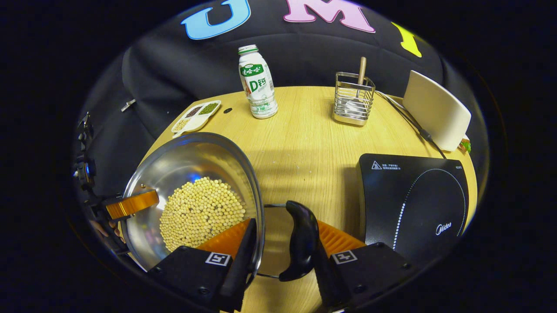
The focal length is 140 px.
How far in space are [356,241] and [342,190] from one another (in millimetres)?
107

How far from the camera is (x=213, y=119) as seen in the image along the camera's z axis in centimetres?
36.2

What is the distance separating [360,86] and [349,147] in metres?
0.131

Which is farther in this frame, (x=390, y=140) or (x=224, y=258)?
(x=390, y=140)

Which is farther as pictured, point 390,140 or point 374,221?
point 390,140

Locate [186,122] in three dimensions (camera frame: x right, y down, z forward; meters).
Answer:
(-0.299, -0.137, 0.360)

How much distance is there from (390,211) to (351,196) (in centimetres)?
7.3

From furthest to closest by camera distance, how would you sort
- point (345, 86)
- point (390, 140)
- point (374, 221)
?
point (390, 140) → point (345, 86) → point (374, 221)

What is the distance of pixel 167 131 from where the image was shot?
0.384 m

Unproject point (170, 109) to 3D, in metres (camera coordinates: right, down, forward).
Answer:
(-0.544, -0.285, 0.489)

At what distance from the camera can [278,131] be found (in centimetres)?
27.8

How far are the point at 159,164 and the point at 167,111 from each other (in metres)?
0.555

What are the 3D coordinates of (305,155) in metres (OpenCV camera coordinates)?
(0.042, -0.008, 0.229)

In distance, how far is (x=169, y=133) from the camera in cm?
37.1

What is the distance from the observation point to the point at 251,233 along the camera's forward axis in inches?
4.03

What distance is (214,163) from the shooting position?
18.6 centimetres

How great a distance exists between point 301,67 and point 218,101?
0.365m

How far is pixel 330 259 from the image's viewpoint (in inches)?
2.43

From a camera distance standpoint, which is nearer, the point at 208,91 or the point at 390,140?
the point at 390,140

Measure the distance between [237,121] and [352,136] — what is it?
0.269m

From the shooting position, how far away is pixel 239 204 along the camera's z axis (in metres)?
0.171

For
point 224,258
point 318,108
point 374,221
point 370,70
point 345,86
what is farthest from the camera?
point 370,70

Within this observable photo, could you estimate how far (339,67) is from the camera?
41.6 centimetres
